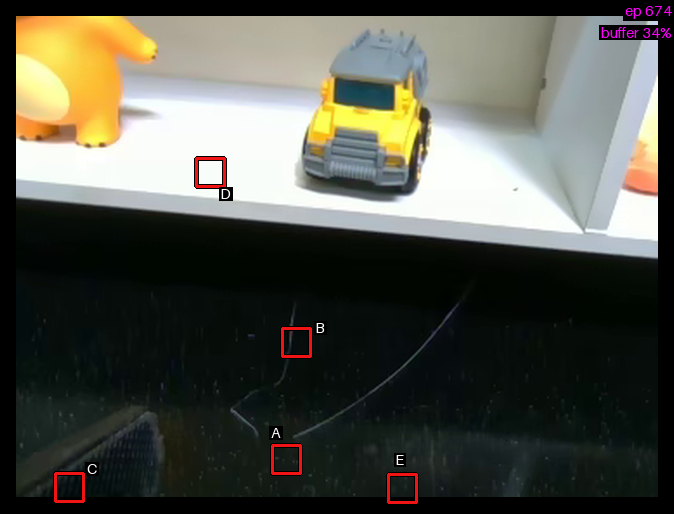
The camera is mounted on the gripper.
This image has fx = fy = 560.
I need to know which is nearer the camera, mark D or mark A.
Mark A.
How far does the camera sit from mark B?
Approximately 35.0cm.
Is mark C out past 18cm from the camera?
No.
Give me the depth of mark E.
Approximately 26.1cm.
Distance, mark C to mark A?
Approximately 20.8cm.
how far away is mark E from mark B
Approximately 11.9cm.
